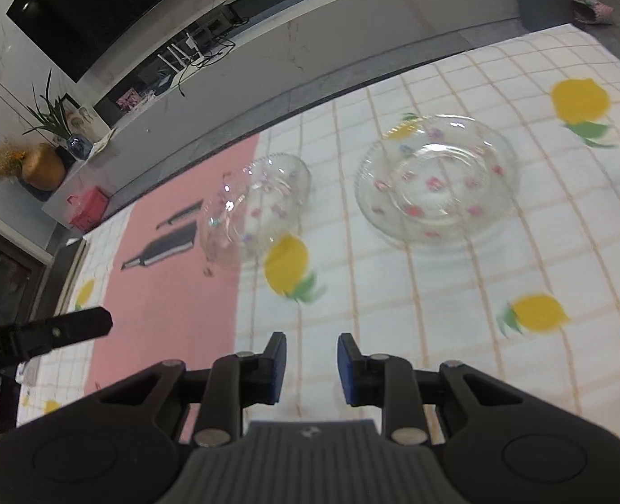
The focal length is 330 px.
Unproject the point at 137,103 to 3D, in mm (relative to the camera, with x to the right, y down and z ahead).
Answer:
(-970, -841, 1586)

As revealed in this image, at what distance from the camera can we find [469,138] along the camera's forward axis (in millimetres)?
286

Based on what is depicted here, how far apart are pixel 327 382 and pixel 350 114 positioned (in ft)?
1.017

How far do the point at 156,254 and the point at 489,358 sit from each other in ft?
1.398

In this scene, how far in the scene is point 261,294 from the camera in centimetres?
31.2

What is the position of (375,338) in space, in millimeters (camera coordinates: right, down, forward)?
(48, 63, 238)

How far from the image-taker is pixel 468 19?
1.022m

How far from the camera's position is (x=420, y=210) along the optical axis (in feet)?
0.900

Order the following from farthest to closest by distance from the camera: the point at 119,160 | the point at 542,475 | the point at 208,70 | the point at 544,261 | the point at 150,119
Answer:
the point at 119,160 → the point at 150,119 → the point at 208,70 → the point at 544,261 → the point at 542,475

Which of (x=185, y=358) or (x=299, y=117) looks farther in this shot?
(x=299, y=117)

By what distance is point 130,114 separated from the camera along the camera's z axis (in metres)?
1.548

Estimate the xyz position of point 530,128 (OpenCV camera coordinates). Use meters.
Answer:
(0.211, -0.120, 0.258)

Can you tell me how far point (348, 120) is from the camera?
38.8 cm

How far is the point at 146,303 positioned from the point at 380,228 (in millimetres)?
308

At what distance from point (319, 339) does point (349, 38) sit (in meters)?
1.311

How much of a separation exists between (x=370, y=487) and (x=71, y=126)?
229.4cm

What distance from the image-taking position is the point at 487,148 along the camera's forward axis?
27.1cm

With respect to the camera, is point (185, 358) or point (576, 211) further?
point (185, 358)

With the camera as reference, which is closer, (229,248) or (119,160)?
(229,248)

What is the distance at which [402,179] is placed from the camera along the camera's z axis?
301 millimetres

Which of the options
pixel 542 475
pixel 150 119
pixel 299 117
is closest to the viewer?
pixel 542 475

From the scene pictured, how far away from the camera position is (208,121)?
1.490 metres

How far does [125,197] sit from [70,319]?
185.4cm
